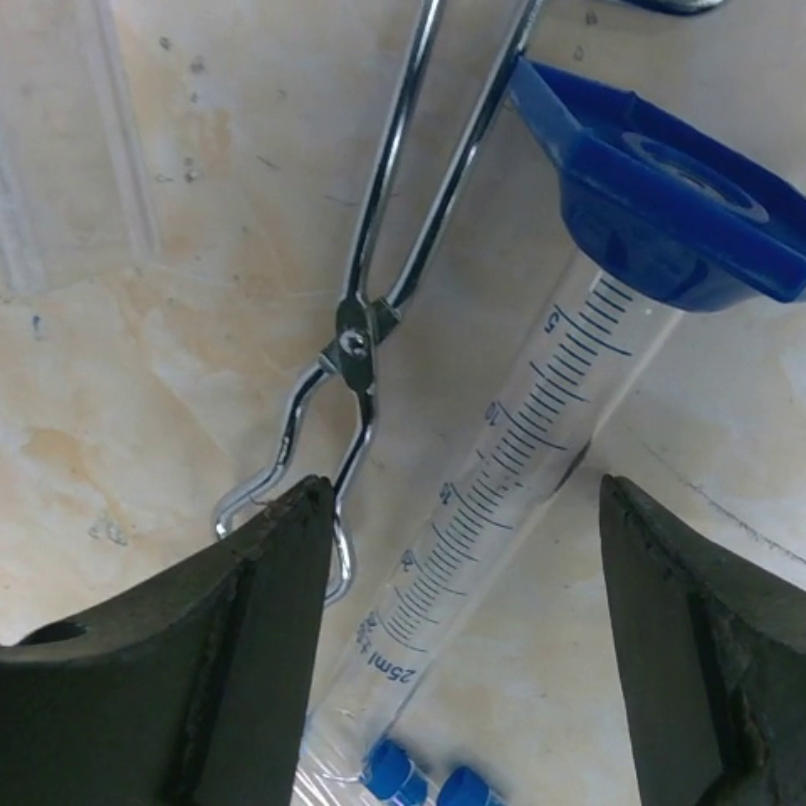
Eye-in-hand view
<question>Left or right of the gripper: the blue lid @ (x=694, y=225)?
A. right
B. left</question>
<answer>A</answer>
